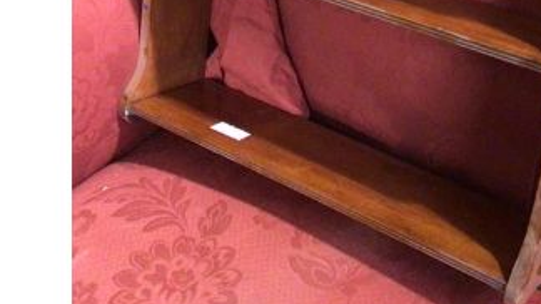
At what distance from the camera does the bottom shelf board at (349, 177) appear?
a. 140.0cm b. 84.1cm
a
